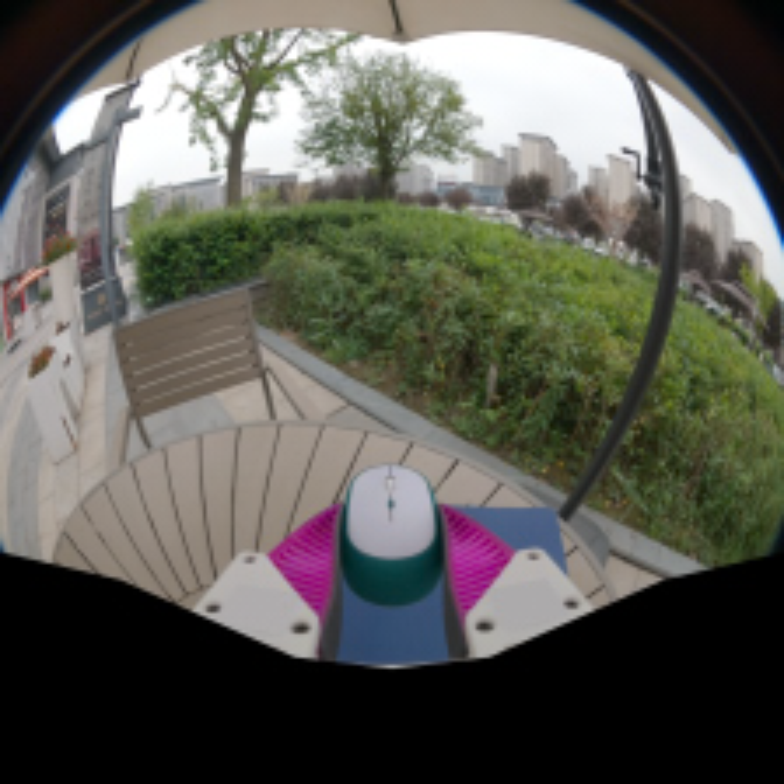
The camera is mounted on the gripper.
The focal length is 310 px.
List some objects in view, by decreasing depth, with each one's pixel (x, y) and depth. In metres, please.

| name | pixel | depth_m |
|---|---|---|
| green hedge | [194, 253] | 2.273 |
| brown slatted chair | [176, 355] | 0.716 |
| blue mouse pad | [418, 631] | 0.216 |

